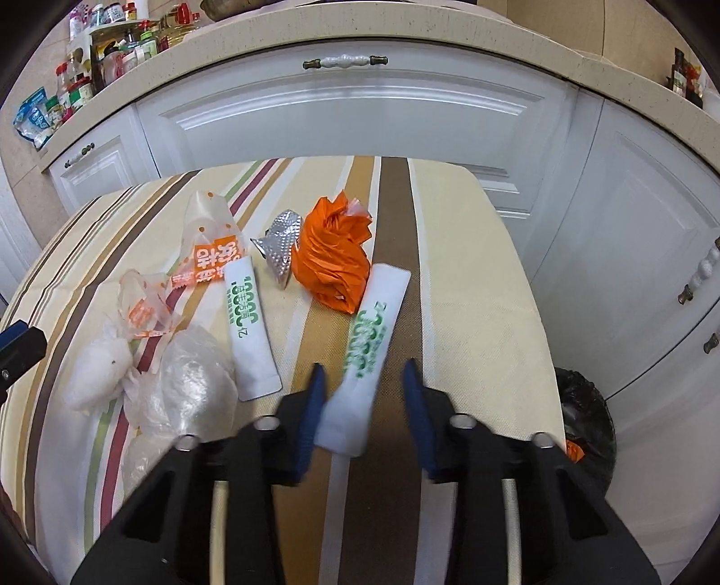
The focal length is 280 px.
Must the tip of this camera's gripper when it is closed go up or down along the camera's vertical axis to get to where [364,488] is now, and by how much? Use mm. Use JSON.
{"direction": "down", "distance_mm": 39}

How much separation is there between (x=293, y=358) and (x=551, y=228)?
0.592 m

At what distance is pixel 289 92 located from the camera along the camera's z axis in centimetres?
32.3

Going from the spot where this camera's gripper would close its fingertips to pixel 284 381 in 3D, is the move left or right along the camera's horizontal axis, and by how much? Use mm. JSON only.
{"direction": "left", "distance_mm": 39}

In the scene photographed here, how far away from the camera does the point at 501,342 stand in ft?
0.443

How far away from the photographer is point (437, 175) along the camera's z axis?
10.20 inches

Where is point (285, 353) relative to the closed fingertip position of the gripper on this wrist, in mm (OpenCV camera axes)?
(-40, -10, 6)

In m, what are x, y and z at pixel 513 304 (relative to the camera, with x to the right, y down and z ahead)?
(0.092, 0.002, 0.151)

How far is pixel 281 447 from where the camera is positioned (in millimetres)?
72

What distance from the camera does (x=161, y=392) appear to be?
83 mm

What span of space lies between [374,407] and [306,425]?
0.043 meters

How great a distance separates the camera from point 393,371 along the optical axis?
0.420ft

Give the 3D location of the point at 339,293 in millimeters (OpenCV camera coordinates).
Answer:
(-12, -4, 136)

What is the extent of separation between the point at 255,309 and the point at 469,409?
12.0cm

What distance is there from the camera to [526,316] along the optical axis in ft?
0.479

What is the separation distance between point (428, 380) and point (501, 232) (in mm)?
143

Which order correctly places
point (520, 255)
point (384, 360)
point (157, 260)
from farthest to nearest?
1. point (520, 255)
2. point (157, 260)
3. point (384, 360)

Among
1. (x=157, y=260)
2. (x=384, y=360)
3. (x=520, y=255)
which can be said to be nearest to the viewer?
(x=384, y=360)

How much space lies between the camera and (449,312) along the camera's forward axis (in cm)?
14.8

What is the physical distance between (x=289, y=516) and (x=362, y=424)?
0.054 metres

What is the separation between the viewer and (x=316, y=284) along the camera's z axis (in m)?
0.134

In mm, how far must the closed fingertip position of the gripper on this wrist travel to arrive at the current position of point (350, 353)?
16

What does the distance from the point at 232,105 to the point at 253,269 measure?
0.370 meters

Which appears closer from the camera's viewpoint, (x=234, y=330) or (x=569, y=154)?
(x=234, y=330)

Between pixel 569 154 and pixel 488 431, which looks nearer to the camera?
pixel 488 431

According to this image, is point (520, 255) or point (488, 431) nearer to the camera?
point (488, 431)

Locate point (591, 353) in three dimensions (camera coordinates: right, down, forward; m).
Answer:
(0.412, 0.093, 0.367)
